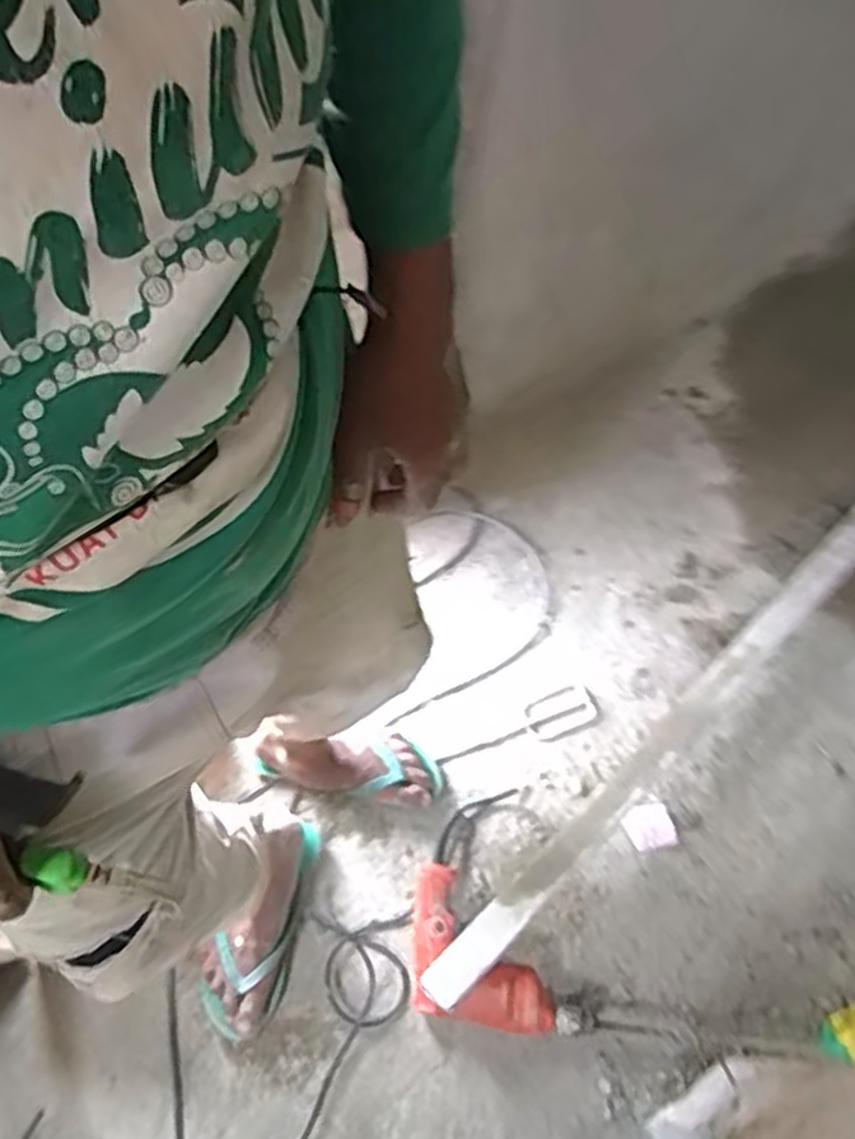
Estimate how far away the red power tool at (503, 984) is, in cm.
107.0
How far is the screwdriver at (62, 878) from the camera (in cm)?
52.5
